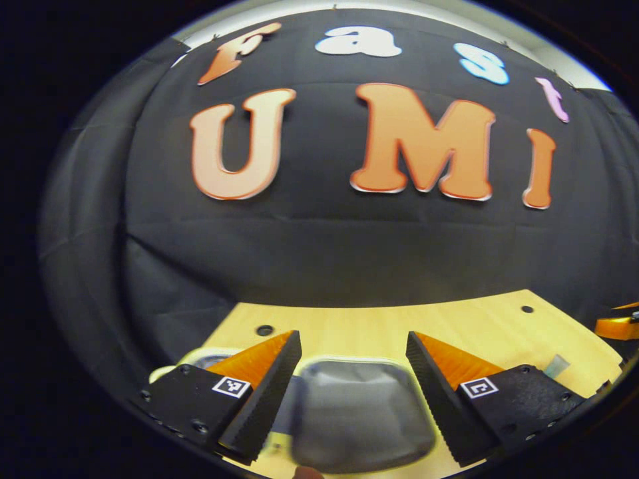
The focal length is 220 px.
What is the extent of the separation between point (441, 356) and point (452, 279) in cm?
57.3

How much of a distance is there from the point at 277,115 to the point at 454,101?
1.401ft

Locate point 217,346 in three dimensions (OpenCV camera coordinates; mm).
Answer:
(-266, 293, 426)

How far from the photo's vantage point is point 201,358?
0.318 meters

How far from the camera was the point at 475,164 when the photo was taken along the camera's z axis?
392 millimetres

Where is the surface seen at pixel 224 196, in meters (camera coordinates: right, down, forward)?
(-0.251, -0.125, 0.509)

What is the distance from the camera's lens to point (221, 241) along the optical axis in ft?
1.880

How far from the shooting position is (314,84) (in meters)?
0.370

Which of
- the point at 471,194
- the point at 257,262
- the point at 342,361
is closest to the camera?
the point at 342,361

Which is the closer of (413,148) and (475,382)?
(475,382)

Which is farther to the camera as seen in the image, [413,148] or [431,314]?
[431,314]

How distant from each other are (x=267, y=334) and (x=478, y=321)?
60.3 cm

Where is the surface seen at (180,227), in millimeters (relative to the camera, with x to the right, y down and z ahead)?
(-440, -43, 567)

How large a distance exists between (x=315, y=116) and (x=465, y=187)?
41.1 cm

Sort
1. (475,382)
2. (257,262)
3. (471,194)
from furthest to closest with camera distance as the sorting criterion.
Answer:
(257,262) > (471,194) > (475,382)

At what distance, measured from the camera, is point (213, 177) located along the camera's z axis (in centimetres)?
48.9

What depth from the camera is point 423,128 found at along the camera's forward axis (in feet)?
1.251

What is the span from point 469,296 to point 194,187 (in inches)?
37.20

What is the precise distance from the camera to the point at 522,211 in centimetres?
40.9

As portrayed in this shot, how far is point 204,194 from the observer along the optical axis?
0.515 m

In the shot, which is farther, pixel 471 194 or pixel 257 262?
pixel 257 262

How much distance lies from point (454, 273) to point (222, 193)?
0.703 metres

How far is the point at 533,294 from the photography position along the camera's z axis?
487 mm
